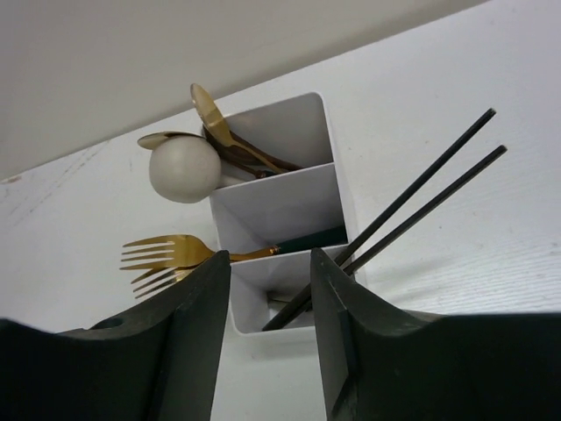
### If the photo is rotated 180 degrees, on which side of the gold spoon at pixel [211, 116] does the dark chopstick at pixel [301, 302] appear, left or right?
Left

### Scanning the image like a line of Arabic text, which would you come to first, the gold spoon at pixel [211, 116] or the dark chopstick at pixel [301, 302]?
The dark chopstick

